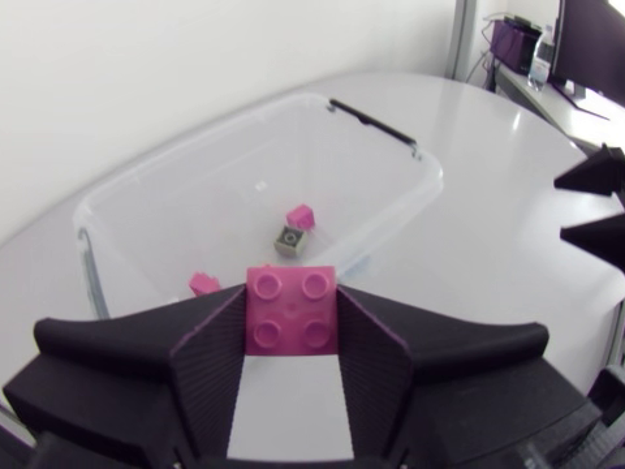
1. Roughly how far is the pink duplo brick at pixel (291, 309) from the container at pixel (408, 163) in the actual scene? (in centimeters)
19.8 centimetres.
2. Roughly how far is the surface at (376, 254) from the surface at (119, 80) in the actual scene? (in centimeters)
55.0 centimetres.
3. Roughly how far is the surface at (421, 104) from the surface at (254, 435) in the actual scene? (in centimeters)
74.2 centimetres.
4. Roughly how far is the surface at (77, 89) from the surface at (408, 68) in the actual scene? (in centimeters)
109.6 centimetres.
